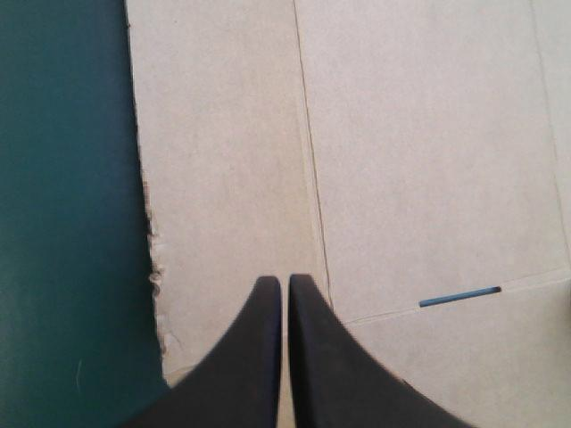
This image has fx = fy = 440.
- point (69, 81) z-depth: 8.8 in
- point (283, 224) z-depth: 9.7 in
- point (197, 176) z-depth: 9.3 in
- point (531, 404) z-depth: 11.1 in
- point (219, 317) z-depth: 9.0 in
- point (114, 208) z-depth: 8.7 in
